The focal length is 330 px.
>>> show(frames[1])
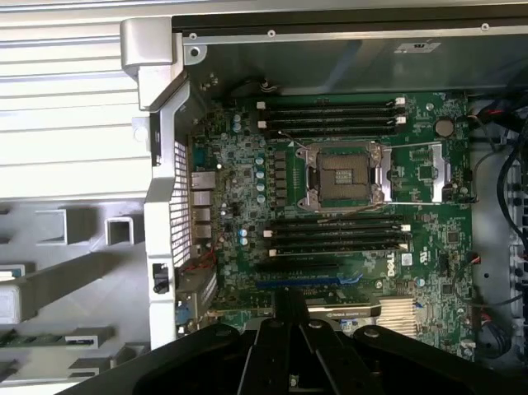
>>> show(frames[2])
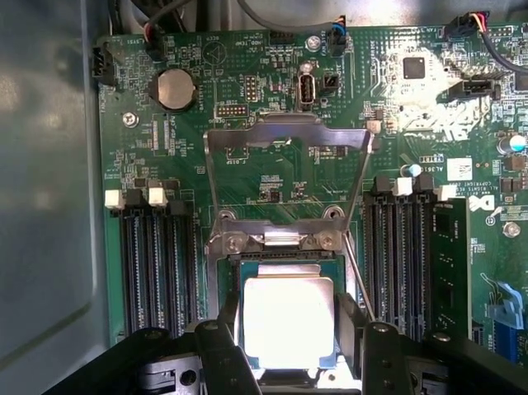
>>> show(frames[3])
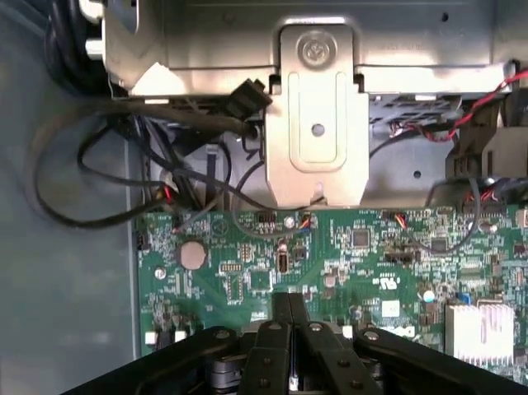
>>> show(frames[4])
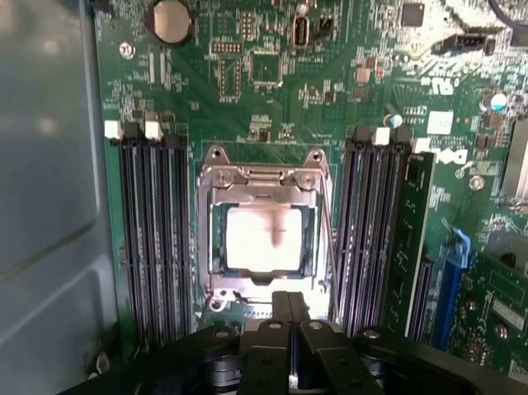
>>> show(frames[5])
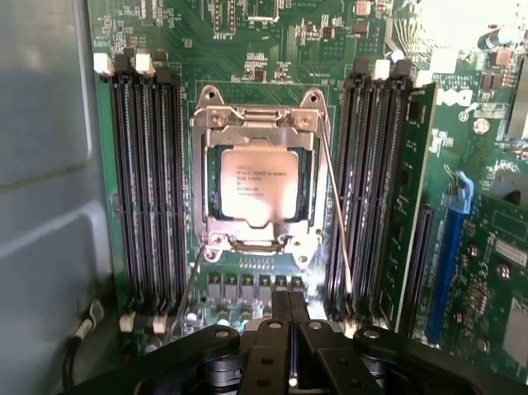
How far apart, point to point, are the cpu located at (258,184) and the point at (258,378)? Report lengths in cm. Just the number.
11.7

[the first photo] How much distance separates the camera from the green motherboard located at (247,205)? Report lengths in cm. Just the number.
35.9

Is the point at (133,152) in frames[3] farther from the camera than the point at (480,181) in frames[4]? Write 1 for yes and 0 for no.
1

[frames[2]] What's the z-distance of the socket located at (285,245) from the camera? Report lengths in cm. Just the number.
16.2

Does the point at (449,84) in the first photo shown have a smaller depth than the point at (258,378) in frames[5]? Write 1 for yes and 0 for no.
0

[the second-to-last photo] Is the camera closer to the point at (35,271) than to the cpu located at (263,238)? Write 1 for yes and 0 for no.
1

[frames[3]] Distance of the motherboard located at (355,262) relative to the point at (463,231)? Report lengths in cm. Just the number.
8.4

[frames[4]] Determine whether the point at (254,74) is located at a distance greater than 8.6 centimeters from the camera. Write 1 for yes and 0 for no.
1

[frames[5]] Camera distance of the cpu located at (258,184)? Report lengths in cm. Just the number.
18.0

